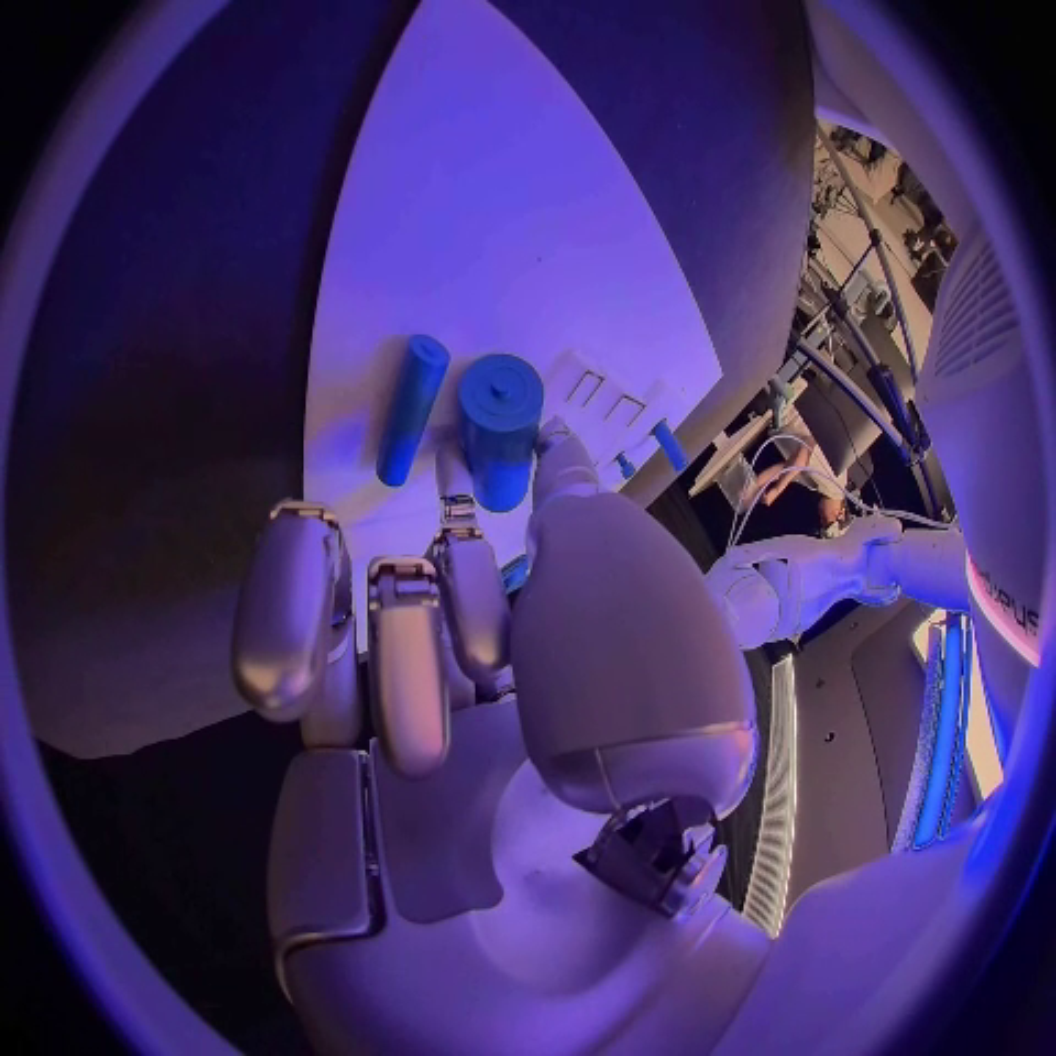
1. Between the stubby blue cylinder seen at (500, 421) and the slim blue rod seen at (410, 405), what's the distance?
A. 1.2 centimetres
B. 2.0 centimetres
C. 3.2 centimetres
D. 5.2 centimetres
C
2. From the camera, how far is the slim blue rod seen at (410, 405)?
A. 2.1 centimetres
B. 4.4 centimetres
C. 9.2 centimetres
C
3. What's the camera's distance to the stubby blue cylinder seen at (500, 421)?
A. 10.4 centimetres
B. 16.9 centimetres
A
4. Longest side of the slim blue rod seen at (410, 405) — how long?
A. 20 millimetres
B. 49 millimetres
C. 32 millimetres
B
